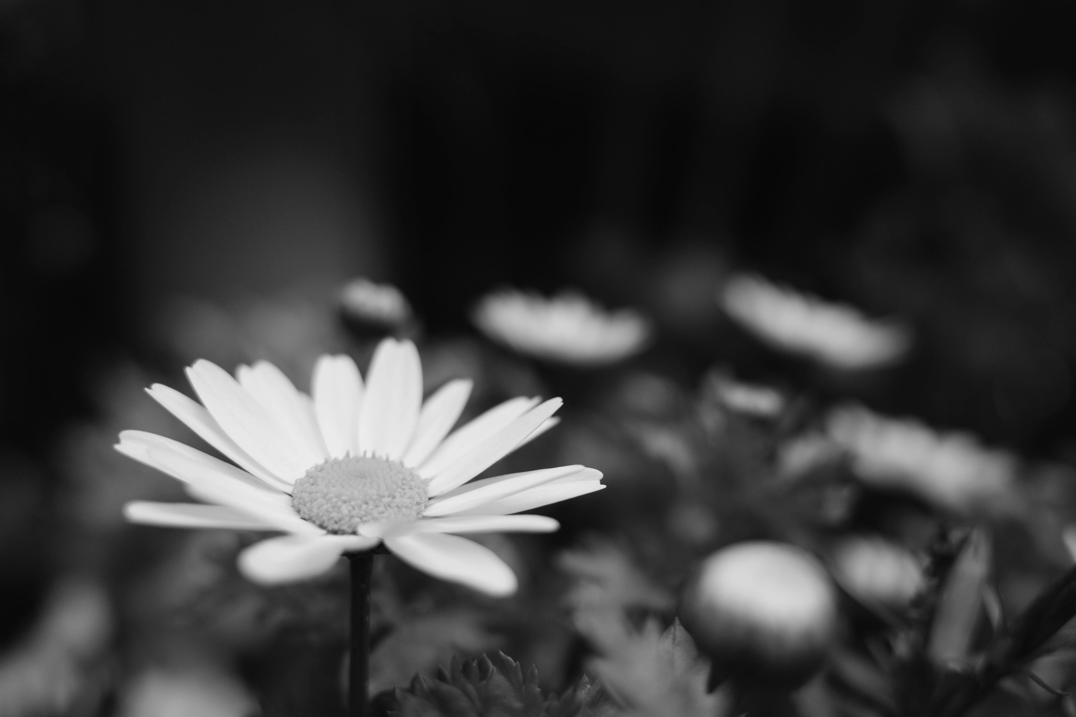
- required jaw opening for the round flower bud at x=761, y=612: 1.4 centimetres
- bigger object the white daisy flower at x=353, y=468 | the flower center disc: the white daisy flower
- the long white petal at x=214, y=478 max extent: 1.9 centimetres
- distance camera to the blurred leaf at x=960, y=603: 12.7 centimetres
